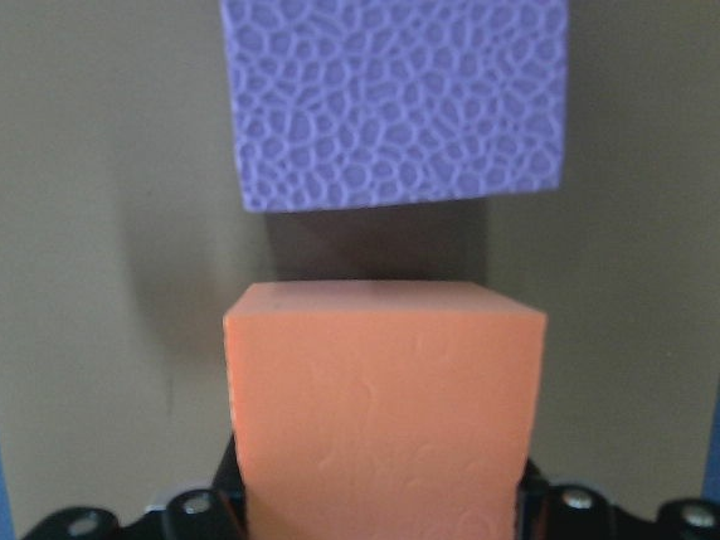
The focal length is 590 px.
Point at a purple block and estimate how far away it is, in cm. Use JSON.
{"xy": [369, 101], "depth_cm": 10.1}
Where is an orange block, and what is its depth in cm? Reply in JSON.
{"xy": [383, 395], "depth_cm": 11.7}
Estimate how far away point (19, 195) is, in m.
0.16
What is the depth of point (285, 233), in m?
0.17
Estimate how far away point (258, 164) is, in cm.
10.3
